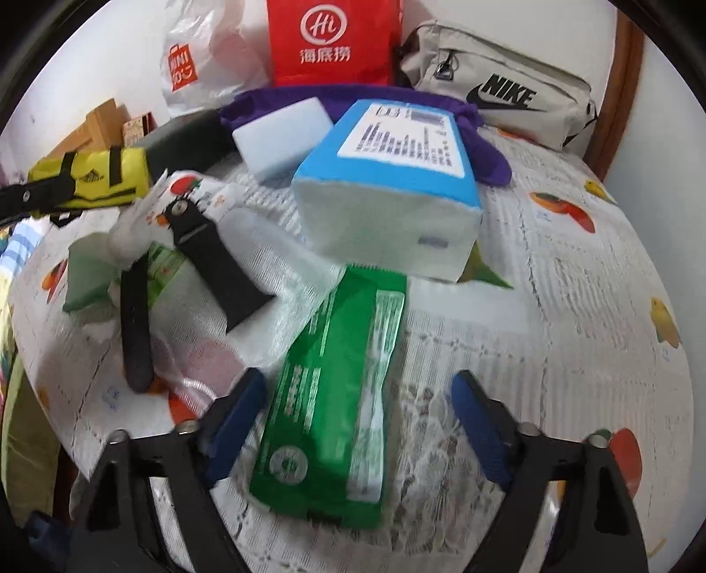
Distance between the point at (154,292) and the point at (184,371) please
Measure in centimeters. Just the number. 4.7
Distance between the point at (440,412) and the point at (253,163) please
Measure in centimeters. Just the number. 21.5
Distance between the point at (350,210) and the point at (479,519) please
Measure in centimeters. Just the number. 15.3
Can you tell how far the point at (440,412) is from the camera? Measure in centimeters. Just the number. 10.9
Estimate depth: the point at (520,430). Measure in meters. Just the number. 0.066
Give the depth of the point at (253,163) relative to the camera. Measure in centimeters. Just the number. 18.7
